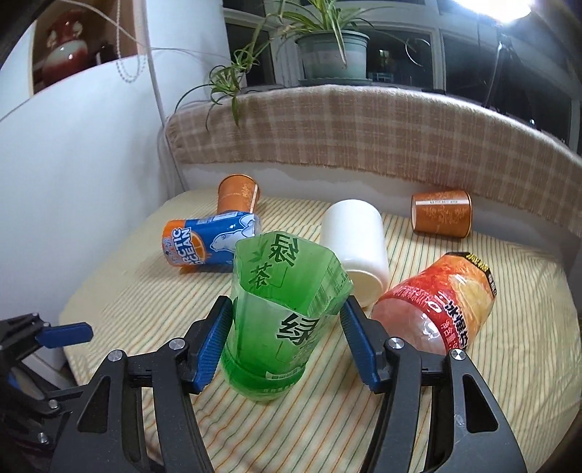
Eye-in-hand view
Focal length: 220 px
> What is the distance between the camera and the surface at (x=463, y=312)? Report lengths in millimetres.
103 millimetres
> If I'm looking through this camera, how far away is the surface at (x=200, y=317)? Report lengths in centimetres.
22.0 centimetres
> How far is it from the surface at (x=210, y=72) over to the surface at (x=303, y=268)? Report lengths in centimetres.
64.6 centimetres
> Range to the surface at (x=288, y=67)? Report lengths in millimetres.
806 millimetres
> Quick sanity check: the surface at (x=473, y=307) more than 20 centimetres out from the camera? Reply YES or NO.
NO
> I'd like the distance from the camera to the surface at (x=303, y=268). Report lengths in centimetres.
12.6 centimetres
